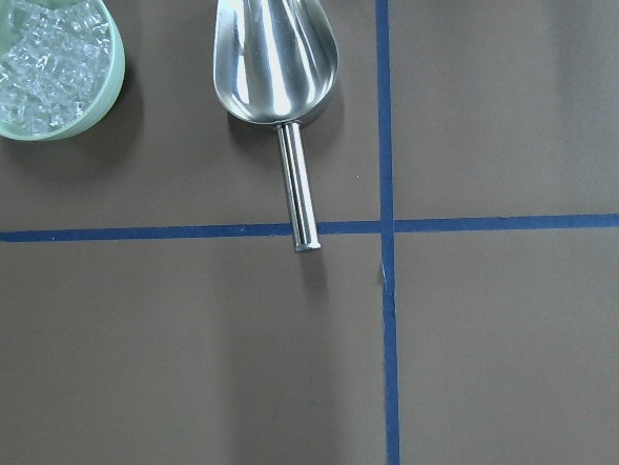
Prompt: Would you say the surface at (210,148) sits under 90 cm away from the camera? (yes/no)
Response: Yes.

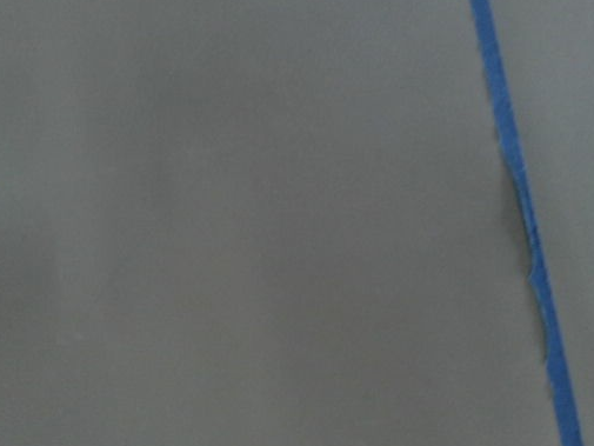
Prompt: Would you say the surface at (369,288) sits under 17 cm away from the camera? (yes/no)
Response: No.

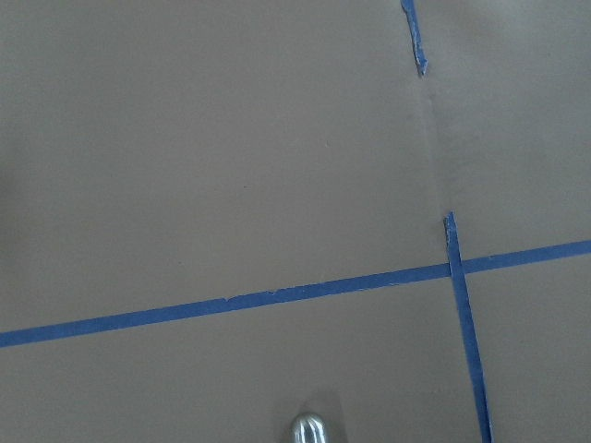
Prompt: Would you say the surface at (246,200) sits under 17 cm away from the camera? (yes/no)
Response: No.

